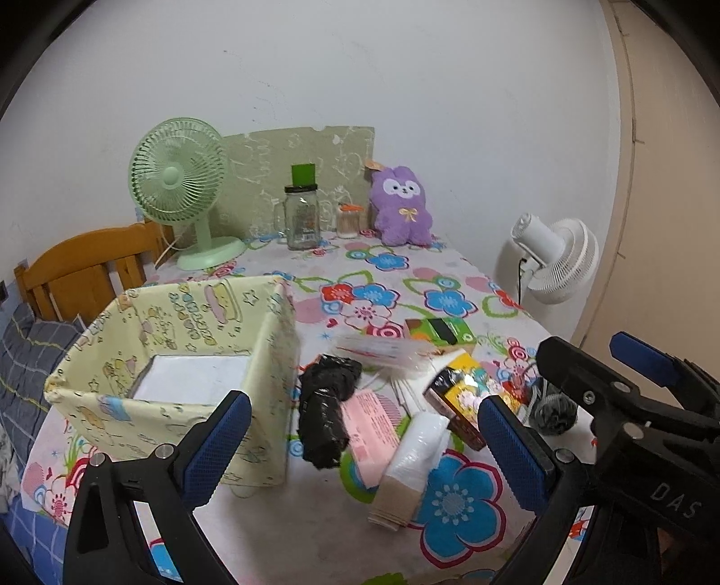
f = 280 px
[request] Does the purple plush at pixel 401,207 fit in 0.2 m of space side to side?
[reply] Yes.
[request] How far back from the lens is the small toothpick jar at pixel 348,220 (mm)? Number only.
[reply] 635
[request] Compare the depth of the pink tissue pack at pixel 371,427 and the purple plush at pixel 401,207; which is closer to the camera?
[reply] pink tissue pack
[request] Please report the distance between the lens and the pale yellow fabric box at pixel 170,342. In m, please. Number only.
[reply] 0.255
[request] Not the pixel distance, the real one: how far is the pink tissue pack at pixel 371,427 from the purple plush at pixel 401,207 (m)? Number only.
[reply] 0.513
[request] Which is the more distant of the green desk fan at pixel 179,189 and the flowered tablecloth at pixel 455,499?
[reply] green desk fan
